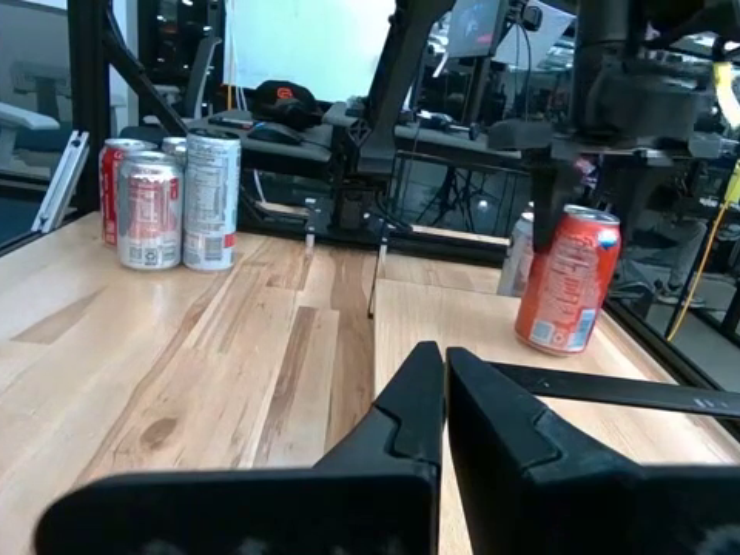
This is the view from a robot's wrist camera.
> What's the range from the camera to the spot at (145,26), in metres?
3.338 m
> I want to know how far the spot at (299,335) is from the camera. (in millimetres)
495 mm
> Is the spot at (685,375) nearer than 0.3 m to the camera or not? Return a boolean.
False
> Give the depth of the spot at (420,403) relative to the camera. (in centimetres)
7.5 cm
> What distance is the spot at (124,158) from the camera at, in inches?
21.8 in
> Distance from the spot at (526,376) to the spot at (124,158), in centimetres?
46.8 cm
